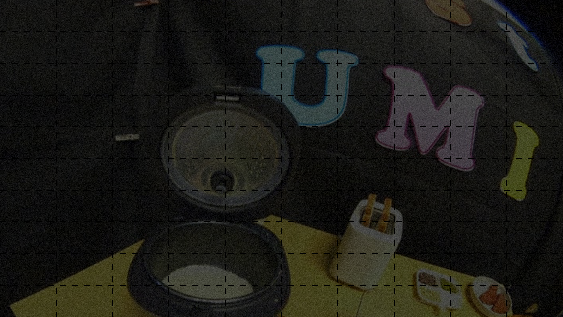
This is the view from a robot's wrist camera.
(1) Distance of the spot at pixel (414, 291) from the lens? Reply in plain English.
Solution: Roughly 20.6 in.
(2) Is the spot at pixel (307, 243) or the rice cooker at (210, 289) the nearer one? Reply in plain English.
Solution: The rice cooker at (210, 289) is the nearer one.
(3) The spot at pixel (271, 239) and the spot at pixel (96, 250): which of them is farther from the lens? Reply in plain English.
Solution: The spot at pixel (96, 250) is more distant.
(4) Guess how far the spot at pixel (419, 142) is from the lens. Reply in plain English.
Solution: It's roughly 28.2 in from the lens.
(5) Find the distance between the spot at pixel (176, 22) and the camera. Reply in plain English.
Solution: Maybe 33.5 in.
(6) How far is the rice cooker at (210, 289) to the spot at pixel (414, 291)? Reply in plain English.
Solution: Best guess: 21.0 in.
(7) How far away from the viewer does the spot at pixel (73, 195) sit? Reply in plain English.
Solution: I'd say 26.8 in.
